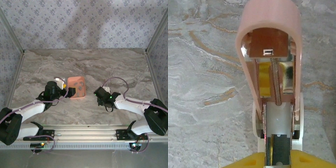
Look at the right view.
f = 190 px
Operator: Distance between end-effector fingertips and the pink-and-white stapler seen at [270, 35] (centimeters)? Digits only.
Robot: 6.2
